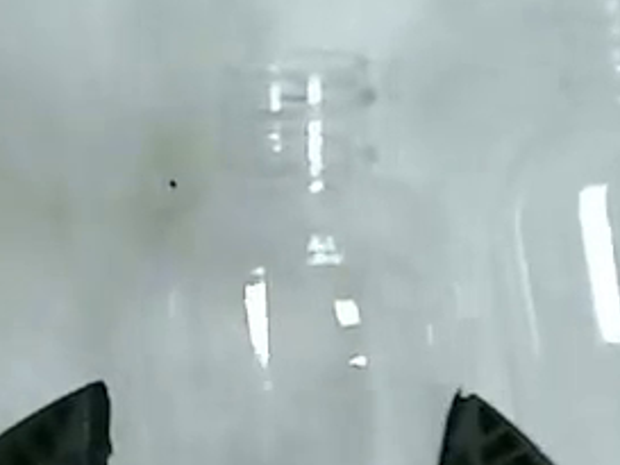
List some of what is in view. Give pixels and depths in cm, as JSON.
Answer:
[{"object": "uncapped bottle", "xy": [303, 296], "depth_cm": 15.2}]

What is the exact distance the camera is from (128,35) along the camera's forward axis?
0.137m

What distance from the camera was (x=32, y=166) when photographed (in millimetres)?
139

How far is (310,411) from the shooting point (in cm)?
15.6

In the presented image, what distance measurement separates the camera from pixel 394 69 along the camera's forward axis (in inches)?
5.69

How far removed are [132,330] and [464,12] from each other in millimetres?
64

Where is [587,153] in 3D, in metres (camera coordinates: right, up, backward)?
(0.039, 0.011, -0.151)

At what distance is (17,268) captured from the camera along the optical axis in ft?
0.469

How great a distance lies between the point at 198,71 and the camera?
140 millimetres

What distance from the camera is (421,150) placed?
0.486 ft

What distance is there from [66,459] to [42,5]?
6.0 centimetres

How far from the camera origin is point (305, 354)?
154mm

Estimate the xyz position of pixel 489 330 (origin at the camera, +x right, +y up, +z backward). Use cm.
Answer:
(2.7, -1.5, -15.6)
